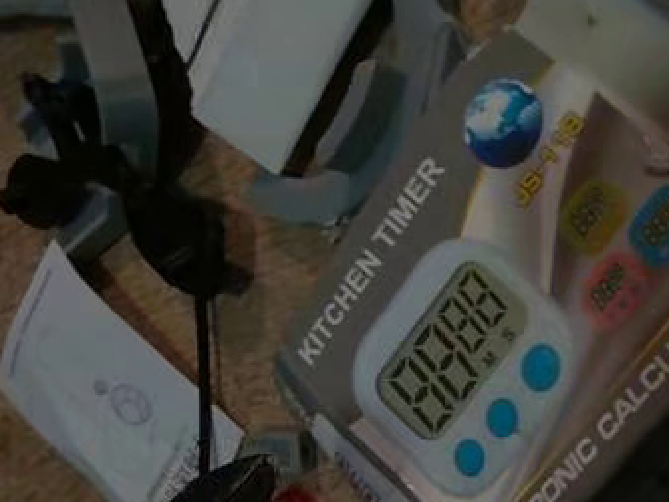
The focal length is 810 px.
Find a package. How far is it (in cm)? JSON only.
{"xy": [548, 268], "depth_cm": 12.3}
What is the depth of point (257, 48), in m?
0.182
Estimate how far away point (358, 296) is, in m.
0.140
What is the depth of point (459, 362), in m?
0.131
